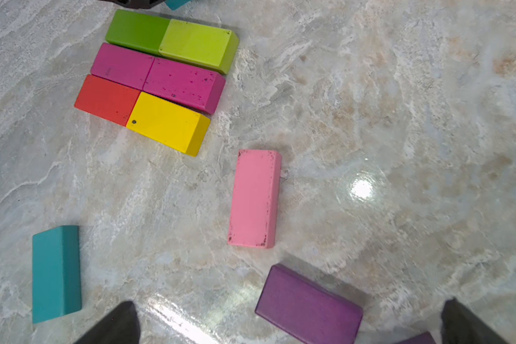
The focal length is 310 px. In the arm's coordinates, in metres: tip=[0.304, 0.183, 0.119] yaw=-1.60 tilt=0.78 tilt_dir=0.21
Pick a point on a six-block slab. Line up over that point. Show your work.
Six-block slab: pixel (159, 81)
Spot straight below the gripper: (335, 277)
Offset right in the picture ≈ -0.134 m
Offset up in the picture ≈ 0.134 m
Picture right, in the arm's axes = (cos(yaw), sin(yaw)) = (cos(-1.60), sin(-1.60)) = (-0.029, -1.000)
Picture up, in the arm's axes = (-sin(yaw), cos(yaw)) = (1.000, -0.029)
Move = offset right × picture right + offset up × picture up = -0.134 × (-0.029, -1.000) + 0.134 × (1.000, -0.029) = (0.138, 0.130) m
Goal = tip + move = (0.304, 0.183) + (0.138, 0.130) = (0.442, 0.313) m
Distance to move = √(0.138² + 0.130²) = 0.190 m
Lined up to begin with (within 0.02 m)? 0.190 ≥ 0.02, so no
